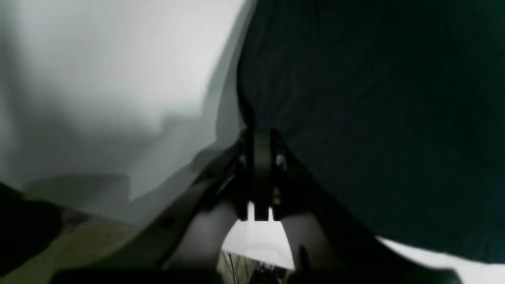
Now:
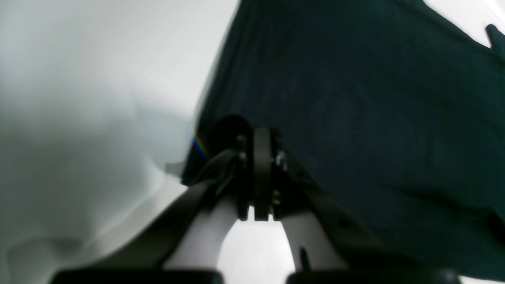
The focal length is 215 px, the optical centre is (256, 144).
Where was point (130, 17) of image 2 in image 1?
out of view
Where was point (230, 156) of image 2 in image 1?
on the gripper
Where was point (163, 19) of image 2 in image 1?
out of view
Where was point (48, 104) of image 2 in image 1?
out of view
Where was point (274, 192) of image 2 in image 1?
on the gripper
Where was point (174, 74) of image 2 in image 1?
out of view
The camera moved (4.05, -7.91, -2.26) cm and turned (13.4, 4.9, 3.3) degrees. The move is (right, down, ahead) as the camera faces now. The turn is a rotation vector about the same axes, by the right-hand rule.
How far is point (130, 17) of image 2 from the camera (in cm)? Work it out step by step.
Same point in image 1: out of view, so can't triangulate
Depth by eye ≈ 19.3 cm
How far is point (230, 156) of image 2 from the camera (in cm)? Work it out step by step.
Same point in image 1: it moves with the camera, so can't triangulate
Depth by eye ≈ 9.5 cm
